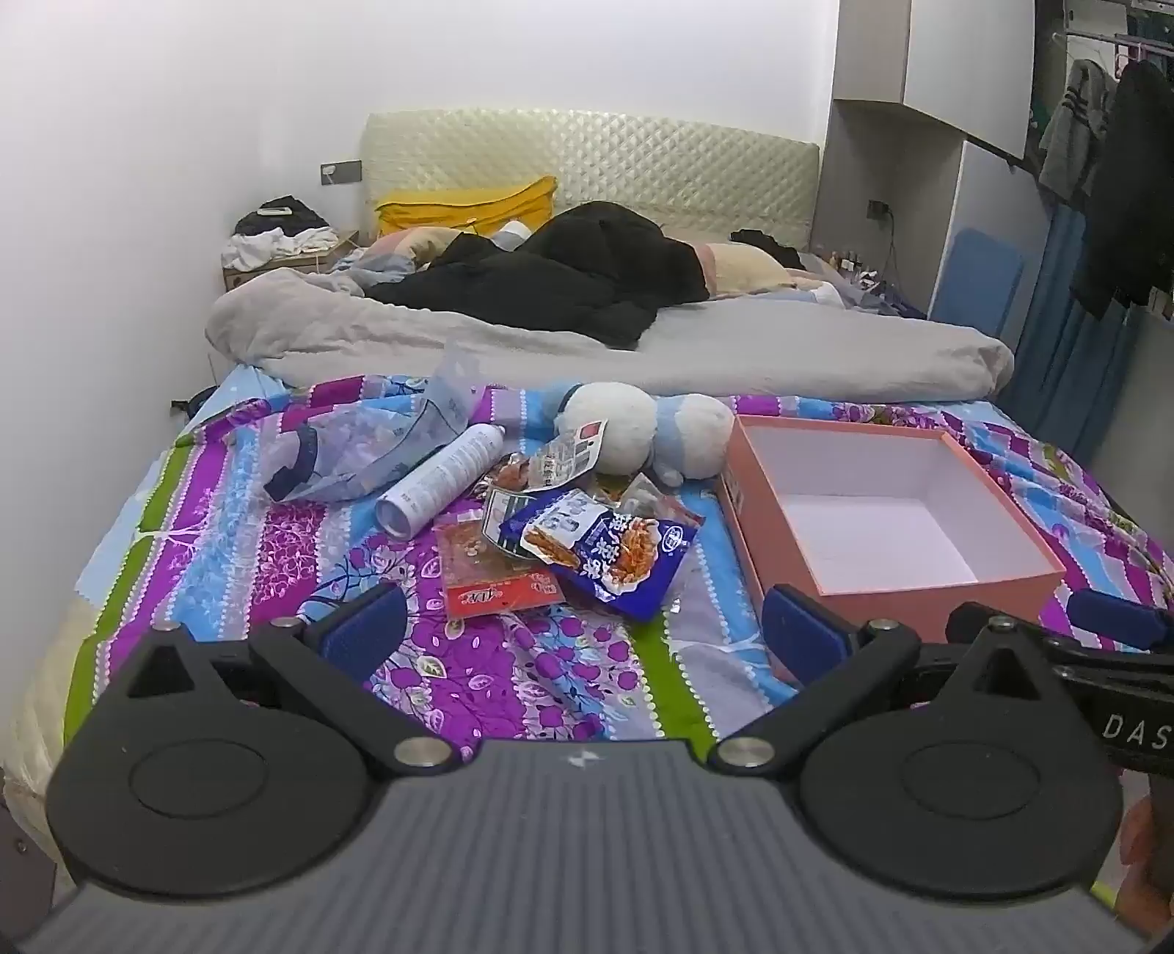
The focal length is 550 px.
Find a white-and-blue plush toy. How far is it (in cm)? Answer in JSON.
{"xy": [638, 434], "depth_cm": 68.3}
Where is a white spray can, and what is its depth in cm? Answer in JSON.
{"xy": [444, 478], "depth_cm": 63.0}
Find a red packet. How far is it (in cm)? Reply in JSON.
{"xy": [493, 583], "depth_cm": 51.7}
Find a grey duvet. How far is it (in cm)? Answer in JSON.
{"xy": [587, 344], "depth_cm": 94.3}
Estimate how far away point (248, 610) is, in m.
0.463
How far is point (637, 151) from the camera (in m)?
1.843
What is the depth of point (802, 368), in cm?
92.2
